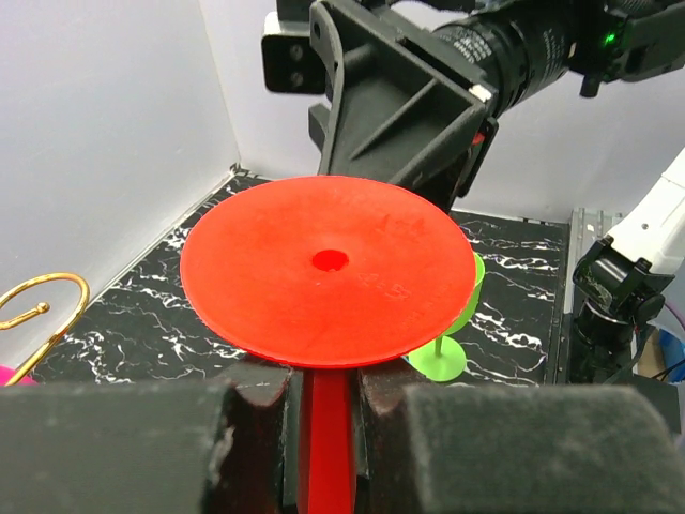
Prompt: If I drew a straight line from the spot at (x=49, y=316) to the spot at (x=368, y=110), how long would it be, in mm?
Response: 706

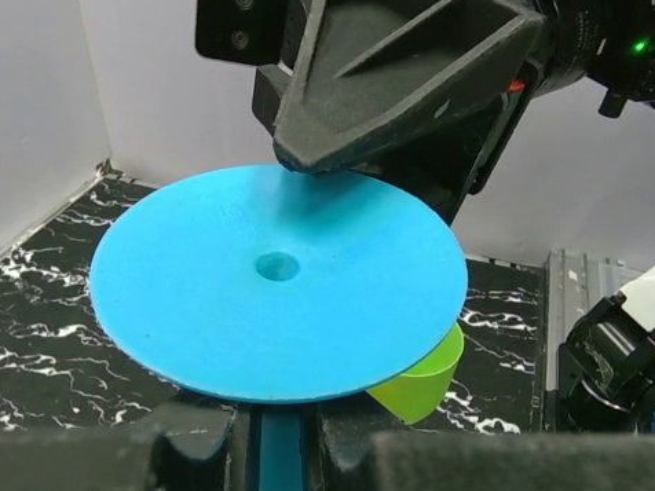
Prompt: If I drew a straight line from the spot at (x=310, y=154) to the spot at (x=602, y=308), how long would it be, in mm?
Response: 449

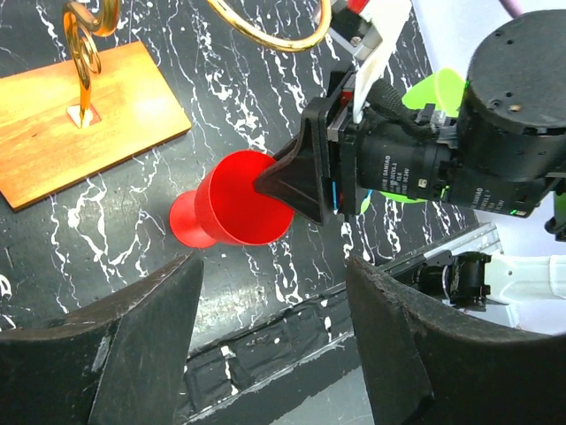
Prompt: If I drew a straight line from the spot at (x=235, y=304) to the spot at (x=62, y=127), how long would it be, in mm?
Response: 285

